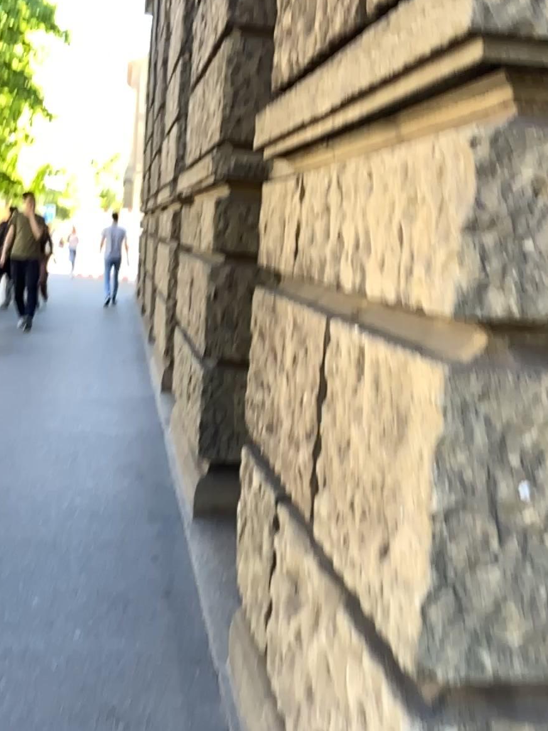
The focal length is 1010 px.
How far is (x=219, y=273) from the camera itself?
197 inches

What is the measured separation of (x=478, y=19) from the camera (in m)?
1.27

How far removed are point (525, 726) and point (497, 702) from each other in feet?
0.16

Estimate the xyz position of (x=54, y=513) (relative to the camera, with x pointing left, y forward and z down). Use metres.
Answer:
(1.08, 4.86, 0.73)

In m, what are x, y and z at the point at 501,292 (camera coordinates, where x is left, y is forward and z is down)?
(-0.30, 1.33, -0.09)

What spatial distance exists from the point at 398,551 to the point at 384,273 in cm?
45

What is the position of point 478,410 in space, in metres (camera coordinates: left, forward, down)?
(-0.28, 1.37, 0.06)

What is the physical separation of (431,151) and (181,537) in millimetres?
3504

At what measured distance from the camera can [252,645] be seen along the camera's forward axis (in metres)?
2.80

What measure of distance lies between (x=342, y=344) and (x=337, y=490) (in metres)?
0.28

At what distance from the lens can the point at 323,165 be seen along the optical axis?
87.6 inches

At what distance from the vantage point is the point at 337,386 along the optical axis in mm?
1943

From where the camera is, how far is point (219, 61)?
16.4 feet

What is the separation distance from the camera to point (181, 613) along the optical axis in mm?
3747

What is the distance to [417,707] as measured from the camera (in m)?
1.46

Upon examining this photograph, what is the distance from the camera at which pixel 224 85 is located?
490cm
